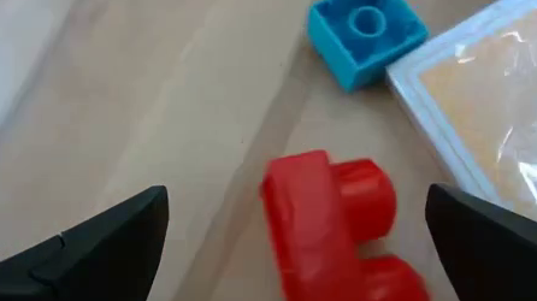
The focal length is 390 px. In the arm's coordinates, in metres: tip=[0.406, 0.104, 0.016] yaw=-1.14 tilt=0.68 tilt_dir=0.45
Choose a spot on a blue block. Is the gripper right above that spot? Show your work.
Blue block: pixel (364, 29)
Spot straight below the gripper: (300, 203)
Offset right in the image: about 0.026 m
Offset up in the image: about 0.067 m
Image right, in the arm's axes = (cos(yaw), sin(yaw)) = (cos(-1.14), sin(-1.14)) = (0.418, -0.909)
Image up, in the arm's axes = (-sin(yaw), cos(yaw)) = (0.909, 0.418)
Move = offset right * image right + offset up * image up = 0.026 * (0.418, -0.909) + 0.067 * (0.909, 0.418) = (0.072, 0.004) m
Goal = tip + move = (0.406, 0.104) + (0.072, 0.004) = (0.478, 0.108) m
Distance to move = sqrt(0.072^2 + 0.004^2) = 0.072 m
Lined up (within 0.02 m)? 0.072 >= 0.02, so no
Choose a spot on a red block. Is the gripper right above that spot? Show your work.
Red block: pixel (341, 243)
Spot straight below the gripper: (300, 203)
Offset right in the image: about 0.011 m
Offset up in the image: about -0.012 m
Image right, in the arm's axes = (cos(yaw), sin(yaw)) = (cos(-1.14), sin(-1.14)) = (0.418, -0.909)
Image up, in the arm's axes = (-sin(yaw), cos(yaw)) = (0.909, 0.418)
Move = offset right * image right + offset up * image up = 0.011 * (0.418, -0.909) + (-0.012) * (0.909, 0.418) = (-0.006, -0.015) m
Goal = tip + move = (0.406, 0.104) + (-0.006, -0.015) = (0.400, 0.089) m
Distance to move = sqrt((-0.006)^2 + (-0.015)^2) = 0.016 m
Lined up (within 0.02 m)? 0.016 < 0.02, so yes
